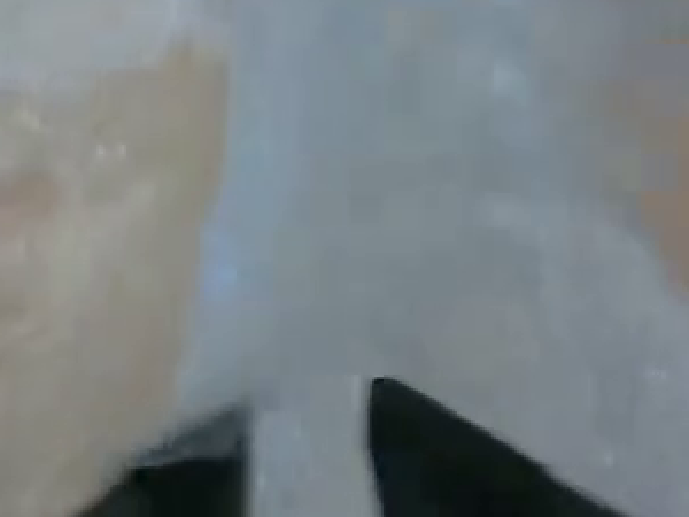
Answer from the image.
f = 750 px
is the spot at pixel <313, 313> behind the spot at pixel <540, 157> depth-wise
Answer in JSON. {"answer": false}
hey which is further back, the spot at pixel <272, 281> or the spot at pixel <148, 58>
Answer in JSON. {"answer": "spot at pixel <148, 58>"}
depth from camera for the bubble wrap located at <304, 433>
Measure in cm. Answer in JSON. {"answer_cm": 23}
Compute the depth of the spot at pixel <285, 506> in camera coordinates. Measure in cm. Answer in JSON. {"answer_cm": 22}
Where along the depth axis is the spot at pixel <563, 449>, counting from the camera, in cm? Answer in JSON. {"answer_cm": 24}
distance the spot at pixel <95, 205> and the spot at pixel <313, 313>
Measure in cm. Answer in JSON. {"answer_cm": 9}
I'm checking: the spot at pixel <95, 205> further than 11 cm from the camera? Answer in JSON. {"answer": true}
